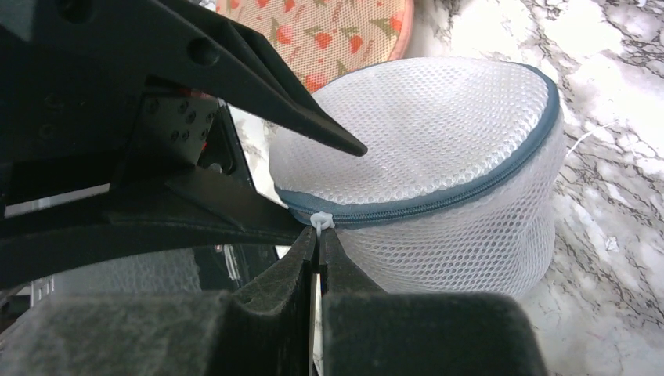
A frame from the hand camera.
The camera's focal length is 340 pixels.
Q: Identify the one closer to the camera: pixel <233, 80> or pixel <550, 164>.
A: Pixel <233, 80>
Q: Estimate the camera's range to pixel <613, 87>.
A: 260 mm
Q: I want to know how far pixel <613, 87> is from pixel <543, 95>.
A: 165 mm
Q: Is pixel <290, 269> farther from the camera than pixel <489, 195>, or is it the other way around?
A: Pixel <489, 195>
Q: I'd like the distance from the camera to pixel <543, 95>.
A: 154 mm
